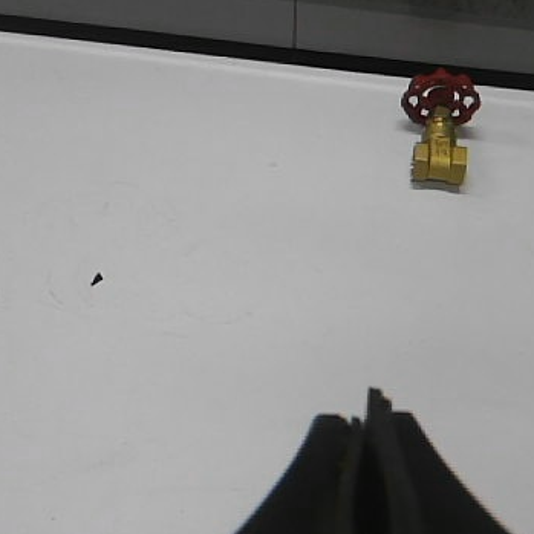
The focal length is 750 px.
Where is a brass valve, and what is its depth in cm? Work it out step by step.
Pixel: (439, 101)
Edge pixels: (424, 179), (447, 72)
Size in pixels = sqrt((447 - 424)^2 + (179 - 72)^2) = 109 px
True size ≈ 7.3 cm
Depth = focal length * true size / size in pixels = 750 * 7.3 / 109 = 50.2 cm
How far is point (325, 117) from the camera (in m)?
0.521
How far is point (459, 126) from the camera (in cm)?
52.9
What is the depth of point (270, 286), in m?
0.417
